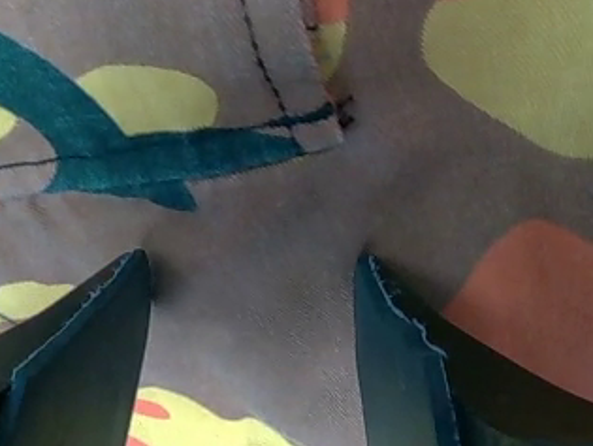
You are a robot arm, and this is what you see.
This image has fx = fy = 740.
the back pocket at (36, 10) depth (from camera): 114mm.
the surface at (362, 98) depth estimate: 117mm.
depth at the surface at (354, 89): 116mm.
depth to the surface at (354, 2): 106mm.
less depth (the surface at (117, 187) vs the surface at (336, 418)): The surface at (117, 187).
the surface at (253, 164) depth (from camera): 128mm.
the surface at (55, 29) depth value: 116mm.
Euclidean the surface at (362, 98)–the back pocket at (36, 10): 54mm.
